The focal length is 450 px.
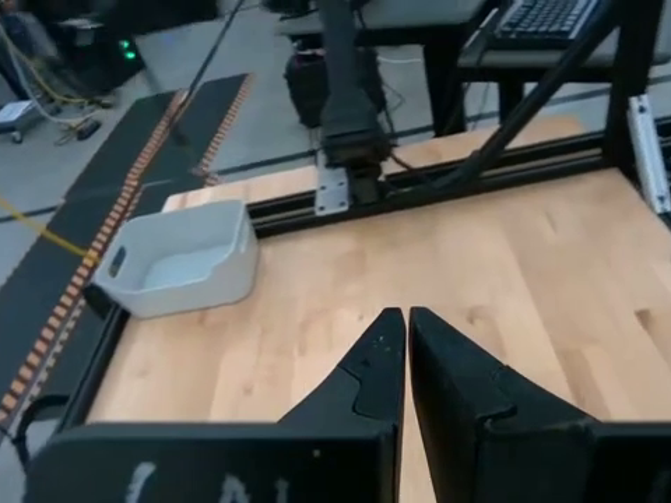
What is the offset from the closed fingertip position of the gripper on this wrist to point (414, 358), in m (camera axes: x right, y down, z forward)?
(0.000, 0.003, -0.013)

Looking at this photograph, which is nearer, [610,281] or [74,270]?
[610,281]

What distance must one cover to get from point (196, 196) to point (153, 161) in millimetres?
2328

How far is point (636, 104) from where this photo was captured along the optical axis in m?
0.556

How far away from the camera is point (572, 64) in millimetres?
534

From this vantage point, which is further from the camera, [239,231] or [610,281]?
[239,231]

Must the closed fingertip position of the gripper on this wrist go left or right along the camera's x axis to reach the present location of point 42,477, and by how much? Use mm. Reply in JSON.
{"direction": "left", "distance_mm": 40}

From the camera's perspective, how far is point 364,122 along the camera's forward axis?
595 mm

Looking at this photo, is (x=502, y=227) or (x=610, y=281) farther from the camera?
(x=502, y=227)

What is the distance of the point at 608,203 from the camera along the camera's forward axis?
0.576 metres

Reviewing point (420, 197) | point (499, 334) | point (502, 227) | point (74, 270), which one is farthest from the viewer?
point (74, 270)

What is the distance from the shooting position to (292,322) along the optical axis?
0.570 metres

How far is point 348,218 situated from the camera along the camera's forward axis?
68.8 cm

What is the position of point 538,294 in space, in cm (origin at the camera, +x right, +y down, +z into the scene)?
(23.2, 4.9, 50.3)

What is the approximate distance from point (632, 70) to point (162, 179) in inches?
102.56

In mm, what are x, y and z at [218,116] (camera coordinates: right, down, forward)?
(-804, -934, 3196)

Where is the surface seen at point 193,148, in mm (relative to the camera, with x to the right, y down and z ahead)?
(-897, -652, 2939)

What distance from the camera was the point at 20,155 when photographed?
141.06 inches

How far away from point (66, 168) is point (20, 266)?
1045 millimetres

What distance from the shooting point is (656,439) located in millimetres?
33

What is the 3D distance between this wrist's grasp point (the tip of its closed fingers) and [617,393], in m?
0.397

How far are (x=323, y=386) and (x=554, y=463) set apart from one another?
35 millimetres

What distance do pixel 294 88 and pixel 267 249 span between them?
2172 mm

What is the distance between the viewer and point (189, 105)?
3.481 metres

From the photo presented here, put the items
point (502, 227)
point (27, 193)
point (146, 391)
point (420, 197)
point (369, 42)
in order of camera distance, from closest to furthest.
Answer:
point (146, 391) < point (502, 227) < point (420, 197) < point (369, 42) < point (27, 193)

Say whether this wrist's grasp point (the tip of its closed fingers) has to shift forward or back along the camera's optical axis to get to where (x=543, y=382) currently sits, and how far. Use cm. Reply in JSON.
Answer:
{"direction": "forward", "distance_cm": 32.0}

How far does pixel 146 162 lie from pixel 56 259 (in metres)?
0.861
